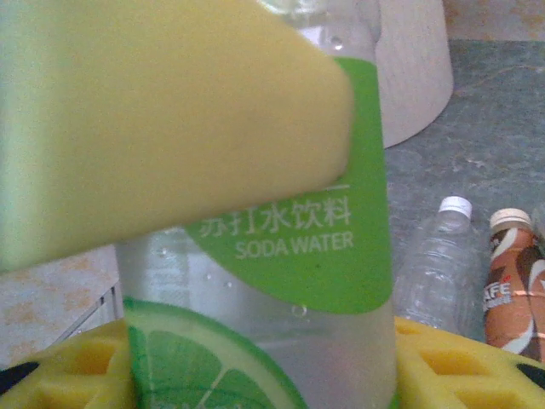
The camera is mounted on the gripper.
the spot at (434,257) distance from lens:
11.7 inches
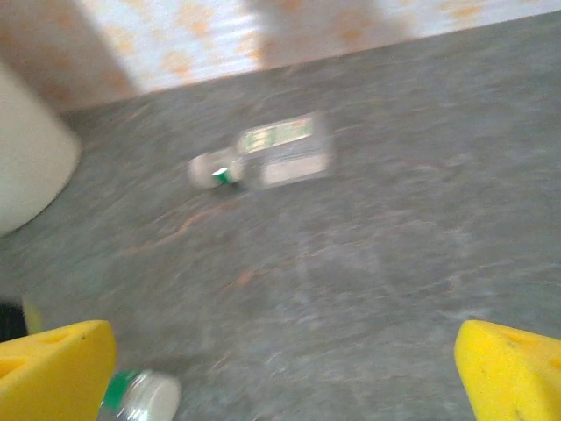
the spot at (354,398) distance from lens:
10.4 inches
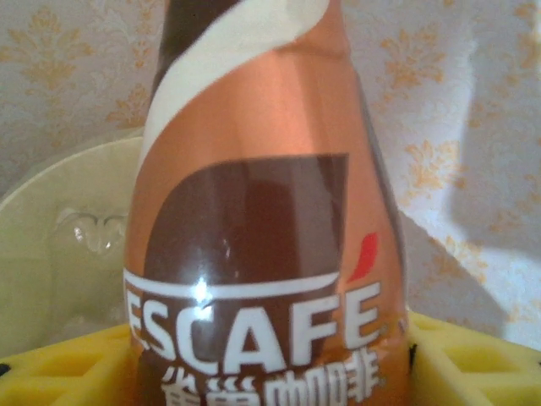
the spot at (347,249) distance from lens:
2.3 inches
